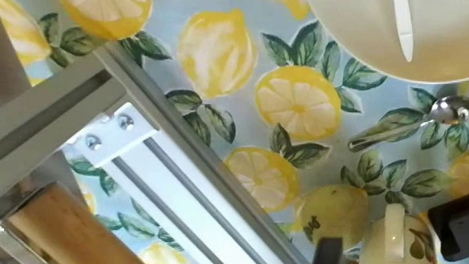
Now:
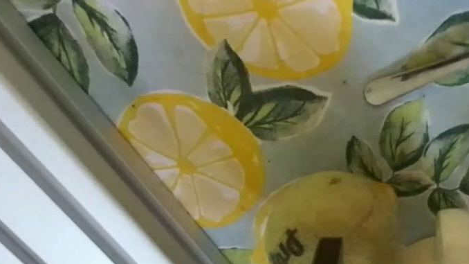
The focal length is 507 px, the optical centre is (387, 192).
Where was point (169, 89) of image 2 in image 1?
[250, 144]
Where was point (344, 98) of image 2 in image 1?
[338, 148]
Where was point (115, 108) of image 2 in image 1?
[223, 154]
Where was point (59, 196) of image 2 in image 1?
[200, 200]
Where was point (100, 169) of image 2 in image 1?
[220, 186]
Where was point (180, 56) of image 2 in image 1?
[256, 129]
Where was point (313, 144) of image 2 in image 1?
[323, 170]
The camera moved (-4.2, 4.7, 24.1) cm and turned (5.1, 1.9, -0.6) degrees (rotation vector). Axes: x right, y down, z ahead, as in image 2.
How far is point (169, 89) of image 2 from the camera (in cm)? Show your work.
Match in image 1: (250, 144)
Lens distortion: small
With the camera's turn undone = (250, 144) rotated by (-5.1, -1.9, 0.6) degrees = (233, 188)
Disparity in y = 188 − 89 = 99 px
Pixels from centre = 188 − 192 = -4 px
Depth = (focal length × move down − pixels from centre × move ahead) ÷ disparity = (507 × 4.7 − (-4) × 24.1) ÷ 99 = (2382.9 − (-96.4)) ÷ 99 = 2479.3 ÷ 99 = 25.0 cm
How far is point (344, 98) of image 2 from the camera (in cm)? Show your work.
Match in image 1: (338, 148)
Lens distortion: small
With the camera's turn undone = (338, 148) rotated by (-5.1, -1.9, 0.6) degrees = (321, 193)
Disparity in y = 193 − 98 = 95 px
Pixels from centre = 193 − 192 = 1 px
Depth = (focal length × move down − pixels from centre × move ahead) ÷ disparity = (507 × 4.7 − 1 × 24.1) ÷ 95 = (2382.9 − 24.1) ÷ 95 = 2358.8 ÷ 95 = 24.8 cm
